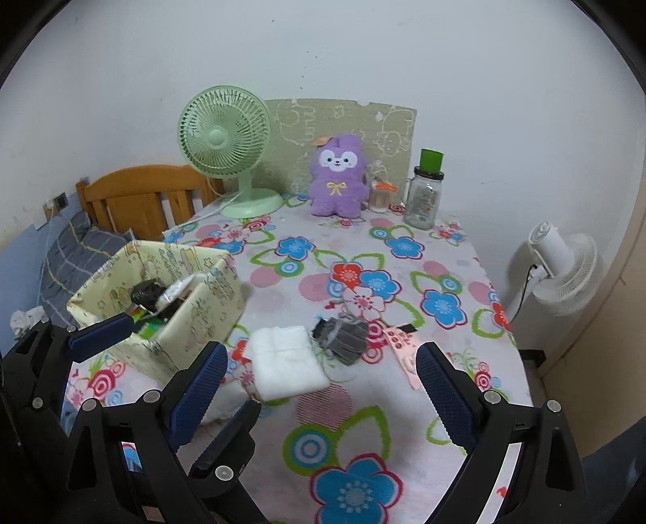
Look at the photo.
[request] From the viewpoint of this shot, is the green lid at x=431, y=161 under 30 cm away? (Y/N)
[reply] N
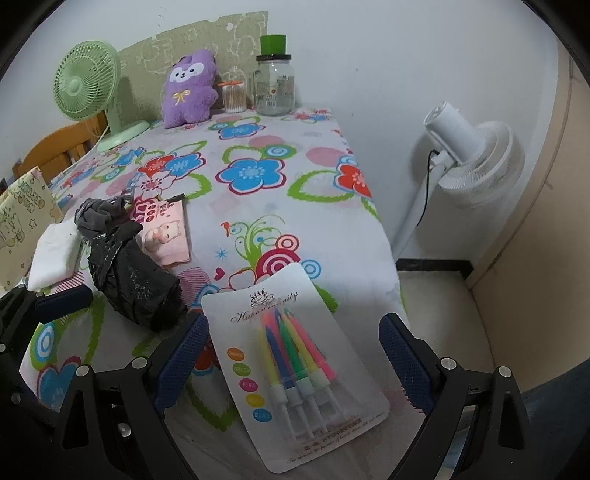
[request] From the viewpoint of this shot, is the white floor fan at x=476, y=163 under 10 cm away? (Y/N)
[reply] N
